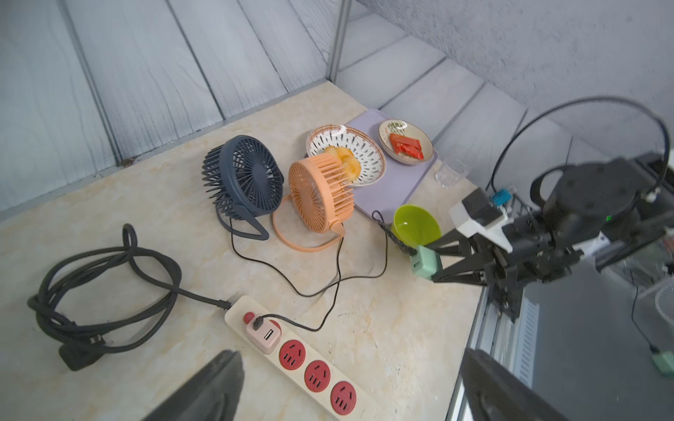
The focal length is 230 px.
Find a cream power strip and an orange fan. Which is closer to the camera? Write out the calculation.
Cream power strip: pixel (293, 357), depth ≈ 32.9 cm
Orange fan: pixel (321, 195), depth ≈ 36.6 cm
Depths: 32.9 < 36.6
Closer to the camera: cream power strip
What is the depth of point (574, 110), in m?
0.567
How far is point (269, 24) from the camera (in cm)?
54.9
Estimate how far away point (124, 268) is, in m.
0.351
